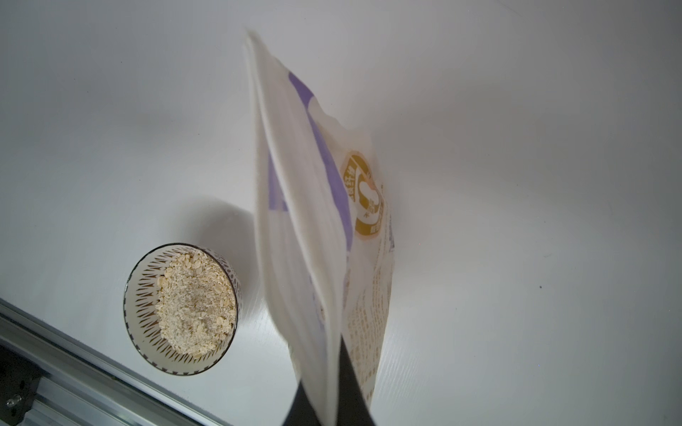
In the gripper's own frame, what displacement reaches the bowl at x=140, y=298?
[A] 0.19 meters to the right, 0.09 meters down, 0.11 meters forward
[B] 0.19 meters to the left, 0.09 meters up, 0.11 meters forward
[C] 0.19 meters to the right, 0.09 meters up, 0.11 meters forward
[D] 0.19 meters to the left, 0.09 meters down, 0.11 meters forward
D

